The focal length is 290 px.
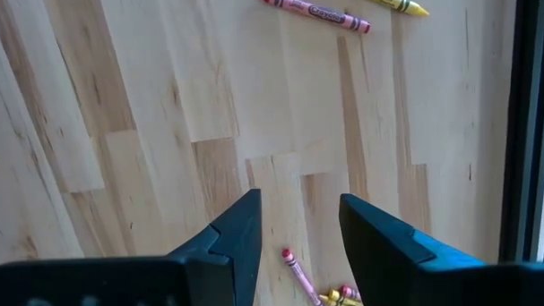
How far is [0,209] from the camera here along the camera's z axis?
0.918ft

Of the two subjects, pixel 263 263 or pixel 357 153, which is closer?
pixel 357 153

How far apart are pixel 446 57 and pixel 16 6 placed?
1.128 ft

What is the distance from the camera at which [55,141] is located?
261 millimetres

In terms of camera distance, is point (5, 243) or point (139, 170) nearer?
point (139, 170)

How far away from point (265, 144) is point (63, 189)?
19.3 cm

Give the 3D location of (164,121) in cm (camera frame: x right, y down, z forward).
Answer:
(-9.2, -2.7, 25.4)

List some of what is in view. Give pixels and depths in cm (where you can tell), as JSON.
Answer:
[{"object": "red crayon", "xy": [312, 11], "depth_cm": 22.4}, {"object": "pink crayon", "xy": [296, 270], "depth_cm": 28.9}, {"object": "yellow crayon", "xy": [393, 2]}]

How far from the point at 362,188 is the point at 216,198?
0.135m

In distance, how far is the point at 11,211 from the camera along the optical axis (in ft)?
0.919

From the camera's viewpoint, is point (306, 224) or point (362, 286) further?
point (306, 224)

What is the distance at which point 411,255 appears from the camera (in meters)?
0.062

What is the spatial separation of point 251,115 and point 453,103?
171 millimetres

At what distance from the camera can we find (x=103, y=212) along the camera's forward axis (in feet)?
0.914

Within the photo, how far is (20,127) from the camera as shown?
0.258m

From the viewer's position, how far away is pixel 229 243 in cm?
6.6

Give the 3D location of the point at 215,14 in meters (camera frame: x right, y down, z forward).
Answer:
(-0.044, -0.109, 0.229)

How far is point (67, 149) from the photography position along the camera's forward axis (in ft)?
0.860
